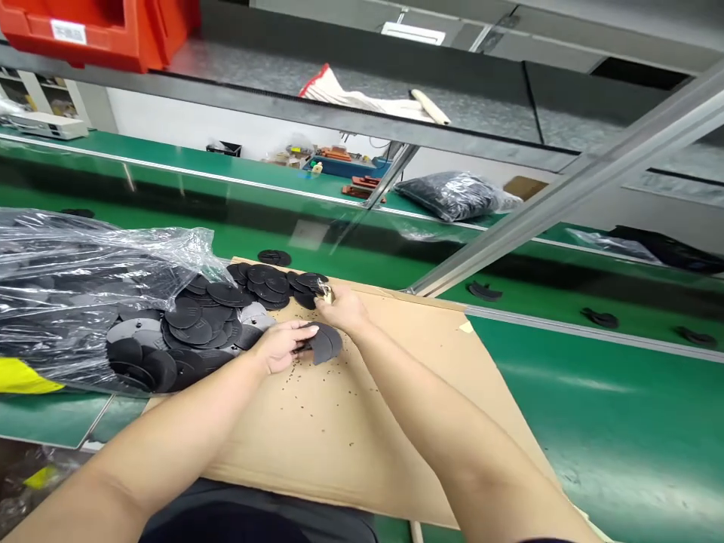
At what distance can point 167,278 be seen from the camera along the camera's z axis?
268 millimetres

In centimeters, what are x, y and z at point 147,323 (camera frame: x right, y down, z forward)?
(-28.8, 10.2, 25.1)

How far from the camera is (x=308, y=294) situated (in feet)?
1.672

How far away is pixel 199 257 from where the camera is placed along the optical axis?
0.297 meters

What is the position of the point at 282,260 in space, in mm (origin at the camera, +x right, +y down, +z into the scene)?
(-188, -36, 576)

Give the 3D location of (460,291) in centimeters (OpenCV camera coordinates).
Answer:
(23.9, 7.0, 80.1)

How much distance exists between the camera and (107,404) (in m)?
0.202

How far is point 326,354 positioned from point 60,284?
38.3 cm

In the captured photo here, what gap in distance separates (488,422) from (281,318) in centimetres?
29.8

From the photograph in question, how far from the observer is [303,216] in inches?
65.03

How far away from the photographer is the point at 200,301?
324mm

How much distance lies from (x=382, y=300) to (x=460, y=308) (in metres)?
0.193

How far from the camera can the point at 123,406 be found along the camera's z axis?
0.686ft

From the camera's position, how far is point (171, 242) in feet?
0.889

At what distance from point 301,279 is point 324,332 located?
7.49 inches

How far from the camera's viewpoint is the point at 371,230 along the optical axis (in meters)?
2.179

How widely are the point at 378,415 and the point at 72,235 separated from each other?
54.6cm
